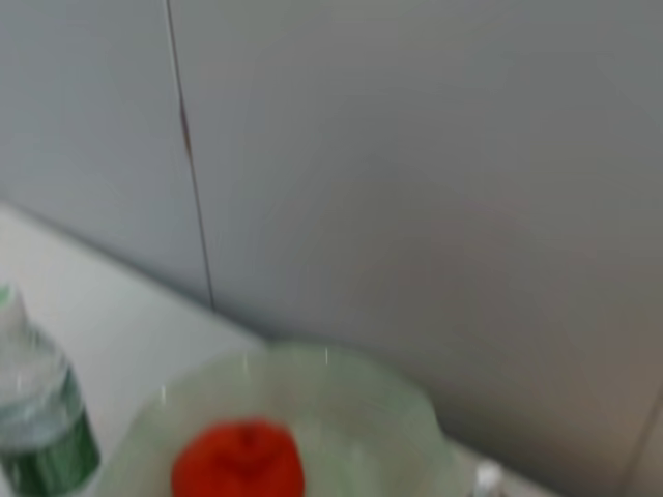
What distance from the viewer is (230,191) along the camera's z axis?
519 mm

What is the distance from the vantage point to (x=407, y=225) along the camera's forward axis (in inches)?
16.58

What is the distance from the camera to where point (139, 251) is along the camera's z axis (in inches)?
25.78

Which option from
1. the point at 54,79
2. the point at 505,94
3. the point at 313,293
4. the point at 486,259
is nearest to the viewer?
the point at 505,94

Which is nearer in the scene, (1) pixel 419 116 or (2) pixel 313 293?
(1) pixel 419 116

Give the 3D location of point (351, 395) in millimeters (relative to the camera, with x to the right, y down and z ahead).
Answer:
(10, 108, 467)

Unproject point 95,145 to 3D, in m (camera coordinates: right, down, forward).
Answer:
(-0.237, -0.102, 0.617)

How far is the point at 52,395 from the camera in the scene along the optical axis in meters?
0.363

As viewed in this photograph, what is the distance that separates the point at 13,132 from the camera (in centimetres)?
71.0

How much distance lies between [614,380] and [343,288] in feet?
0.657

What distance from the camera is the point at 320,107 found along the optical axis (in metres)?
0.421

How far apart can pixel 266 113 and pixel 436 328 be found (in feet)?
0.648

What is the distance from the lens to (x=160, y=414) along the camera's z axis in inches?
17.40

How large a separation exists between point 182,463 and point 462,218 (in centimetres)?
24.5

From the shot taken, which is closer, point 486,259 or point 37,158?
point 486,259

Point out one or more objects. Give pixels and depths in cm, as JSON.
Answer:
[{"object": "plate", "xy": [404, 415], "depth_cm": 44.4}, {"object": "orange", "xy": [239, 460], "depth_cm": 39.1}]

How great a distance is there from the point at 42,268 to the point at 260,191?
0.366 m

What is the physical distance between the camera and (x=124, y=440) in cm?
46.3
